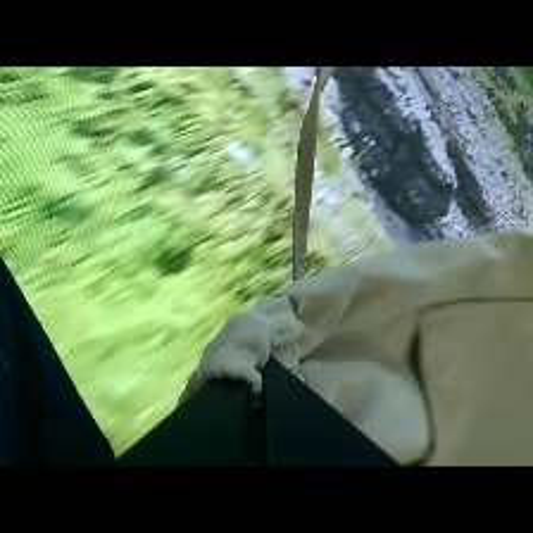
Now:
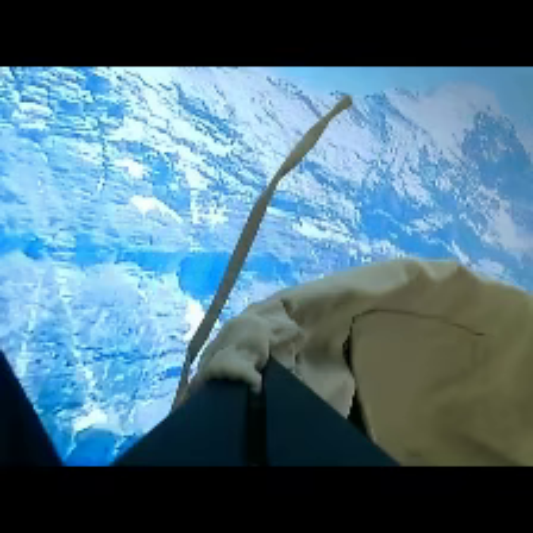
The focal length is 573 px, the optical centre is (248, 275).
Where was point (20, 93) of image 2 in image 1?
out of view
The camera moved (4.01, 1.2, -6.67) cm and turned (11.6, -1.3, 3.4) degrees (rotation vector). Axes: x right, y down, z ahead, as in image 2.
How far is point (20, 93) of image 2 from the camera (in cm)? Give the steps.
In image 1: out of view, so can't triangulate
Depth by eye ~ 37.2 cm
